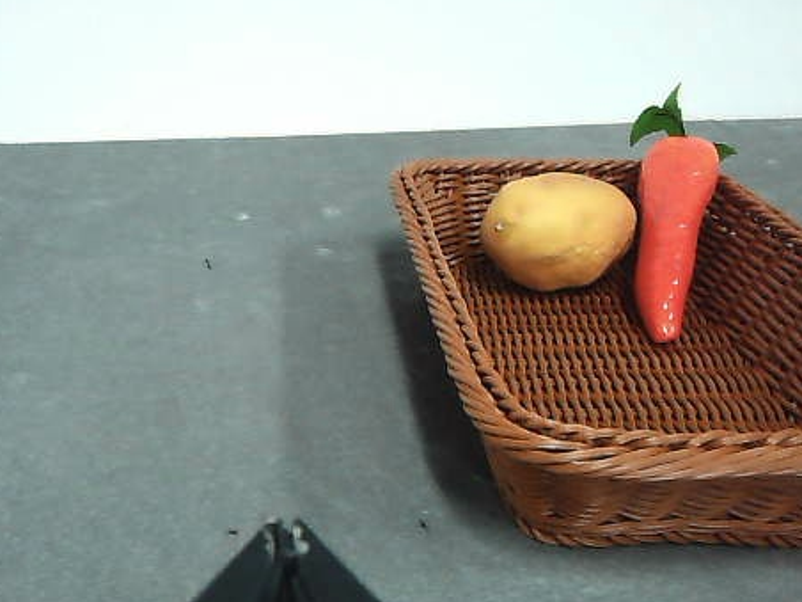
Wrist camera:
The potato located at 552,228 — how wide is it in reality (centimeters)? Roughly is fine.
8
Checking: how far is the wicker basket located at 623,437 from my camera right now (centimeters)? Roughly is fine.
26
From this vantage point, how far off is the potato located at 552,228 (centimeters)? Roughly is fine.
42
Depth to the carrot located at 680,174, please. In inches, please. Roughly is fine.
17
